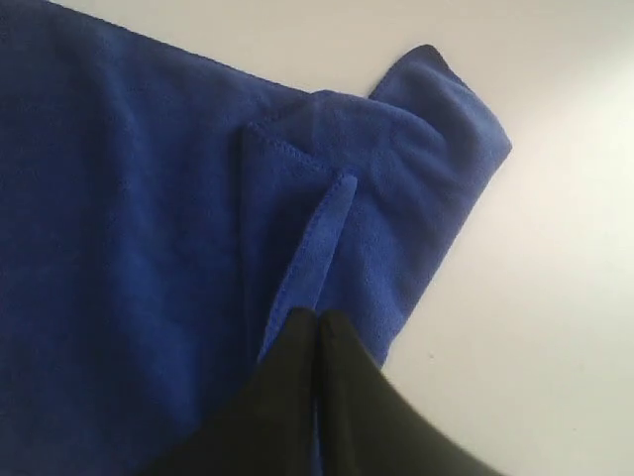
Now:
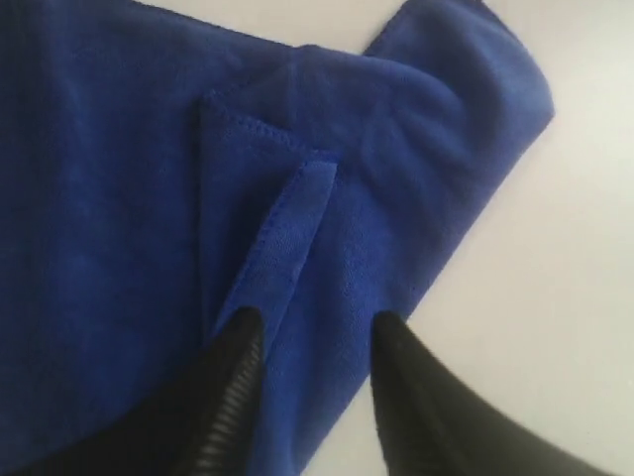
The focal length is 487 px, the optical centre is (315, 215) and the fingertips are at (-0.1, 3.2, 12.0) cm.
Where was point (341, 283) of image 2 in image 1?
[361, 277]
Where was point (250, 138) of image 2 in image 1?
[284, 159]
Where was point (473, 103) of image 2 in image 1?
[451, 138]
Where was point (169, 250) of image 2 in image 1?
[215, 252]
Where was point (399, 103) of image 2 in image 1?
[397, 137]
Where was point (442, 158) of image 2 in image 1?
[432, 178]
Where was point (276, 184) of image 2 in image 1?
[312, 195]
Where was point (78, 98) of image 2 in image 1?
[136, 124]
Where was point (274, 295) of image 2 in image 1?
[312, 287]
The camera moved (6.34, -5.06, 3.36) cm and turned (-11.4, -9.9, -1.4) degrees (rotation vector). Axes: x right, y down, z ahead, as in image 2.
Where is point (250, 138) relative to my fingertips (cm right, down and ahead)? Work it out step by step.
Match in image 1: (284, 159)
Lens distortion: small
With the camera's turn undone = (284, 159) rotated by (11.4, 9.9, 1.4) degrees = (372, 57)
Parallax in x = 372 - 250 = 122 px
Pixels from centre = 372 - 315 = 57 px
Depth = (focal length * move right - pixels from centre * move ahead) / parallax = (487 * 6.34 - 57 * 3.36) / 122 = (3087.58 - 191.52) / 122 = 2896.06 / 122 = 23.7 cm
Right of the camera = (x - centre x) * depth / focal length = (250 - 315) * 23.7 / 487 = -3.2 cm
Down from the camera = (y - centre y) * depth / focal length = (138 - 215) * 23.7 / 487 = -3.7 cm
Offset = (right, down, depth) - fingertips = (-3.2, -3.7, 23.7) - (-0.1, 3.2, 12.0) = (-3.1, -6.9, 11.7) cm
Would closing now pinch that exact spot? no
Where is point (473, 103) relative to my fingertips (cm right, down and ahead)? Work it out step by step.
Match in image 1: (451, 138)
Lens distortion: small
With the camera's turn undone = (451, 138) rotated by (11.4, 9.9, 1.4) degrees = (562, 29)
Parallax in x = 562 - 473 = 89 px
Pixels from centre = 562 - 315 = 247 px
Depth = (focal length * move right - pixels from centre * move ahead) / parallax = (487 * 6.34 - 247 * 3.36) / 89 = (3087.58 - 829.92) / 89 = 2257.66 / 89 = 25.4 cm
Right of the camera = (x - centre x) * depth / focal length = (473 - 315) * 25.4 / 487 = 8.2 cm
Down from the camera = (y - centre y) * depth / focal length = (103 - 215) * 25.4 / 487 = -5.8 cm
Offset = (right, down, depth) - fingertips = (8.2, -5.8, 25.4) - (-0.1, 3.2, 12.0) = (8.3, -9.0, 13.4) cm
Would closing now pinch that exact spot? no
